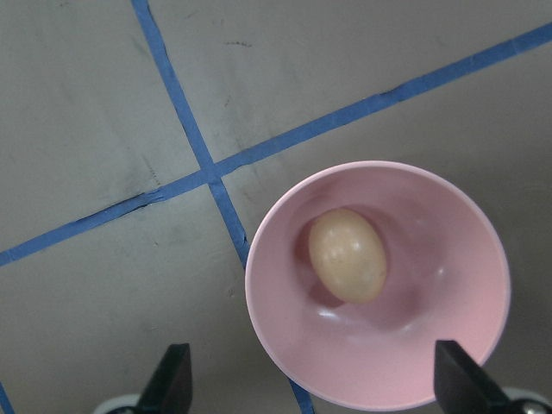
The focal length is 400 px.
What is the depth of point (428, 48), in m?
0.241
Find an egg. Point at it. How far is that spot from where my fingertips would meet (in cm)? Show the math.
Where the fingertips would meet: at (309, 351), depth: about 16.0 cm
Egg: at (346, 247), depth: about 22.9 cm
Ahead = object depth - fingertip depth = 22.9 - 16.0 = 6.9 cm
Right of the fingertips: about 2.6 cm
Down from the fingertips: about -3.5 cm
Distance = sqrt(ahead^2 + right^2 + down^2) = sqrt(6.9^2 + 2.6^2 + (-3.5)^2) = 8.2 cm
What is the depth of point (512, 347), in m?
0.255
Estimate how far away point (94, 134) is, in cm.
28.1
